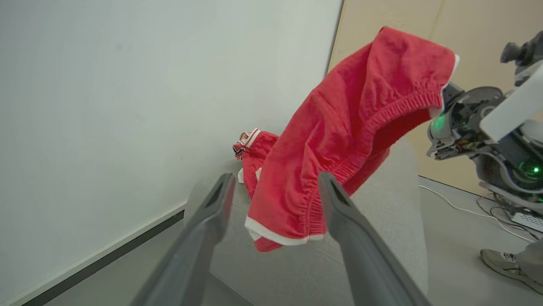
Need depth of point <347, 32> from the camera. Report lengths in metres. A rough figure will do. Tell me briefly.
Seen from the camera, point <347, 32> lies at a depth of 1.33 m.
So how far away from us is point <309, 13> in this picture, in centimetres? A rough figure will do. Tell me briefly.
The camera sees point <309, 13> at a depth of 107 cm.
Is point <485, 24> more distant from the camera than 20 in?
Yes
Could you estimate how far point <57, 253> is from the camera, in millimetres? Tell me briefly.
From where the picture was taken, point <57, 253> is about 482 mm away.
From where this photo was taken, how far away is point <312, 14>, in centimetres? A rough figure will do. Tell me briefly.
The camera is separated from point <312, 14> by 109 cm.
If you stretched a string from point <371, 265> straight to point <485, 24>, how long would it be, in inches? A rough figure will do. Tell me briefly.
The direct distance between point <371, 265> and point <485, 24> works out to 63 in.
